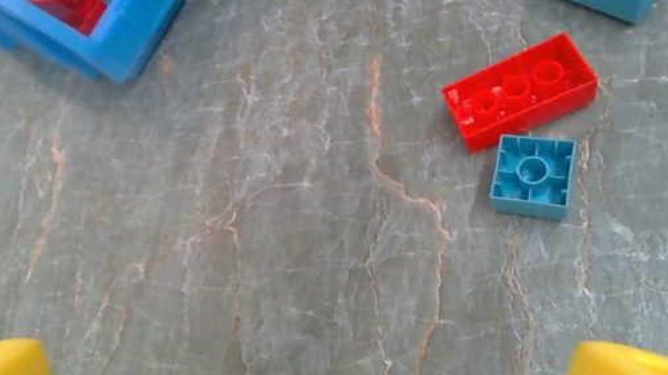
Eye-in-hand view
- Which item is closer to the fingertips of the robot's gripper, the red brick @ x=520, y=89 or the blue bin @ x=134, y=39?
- The red brick
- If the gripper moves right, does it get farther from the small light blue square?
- No
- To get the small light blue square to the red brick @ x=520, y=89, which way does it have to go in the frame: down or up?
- Up
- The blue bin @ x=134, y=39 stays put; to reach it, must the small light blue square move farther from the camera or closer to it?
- Farther
